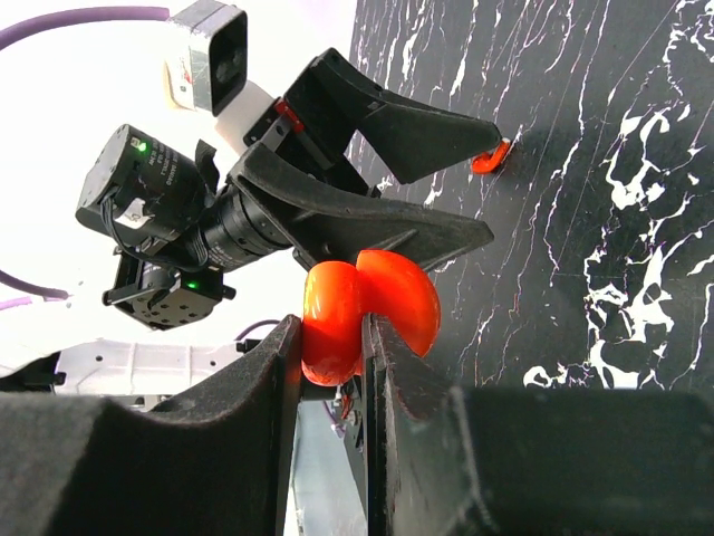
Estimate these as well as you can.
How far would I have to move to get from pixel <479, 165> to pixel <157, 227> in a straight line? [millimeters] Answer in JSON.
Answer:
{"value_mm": 208}
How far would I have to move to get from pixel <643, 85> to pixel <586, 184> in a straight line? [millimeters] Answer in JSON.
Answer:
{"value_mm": 47}
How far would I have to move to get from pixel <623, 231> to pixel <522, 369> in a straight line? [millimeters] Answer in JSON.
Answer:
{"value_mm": 97}
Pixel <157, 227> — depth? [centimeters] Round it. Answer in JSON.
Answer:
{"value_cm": 27}
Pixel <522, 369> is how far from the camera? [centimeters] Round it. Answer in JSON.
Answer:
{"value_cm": 25}
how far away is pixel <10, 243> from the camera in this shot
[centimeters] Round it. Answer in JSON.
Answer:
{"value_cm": 69}
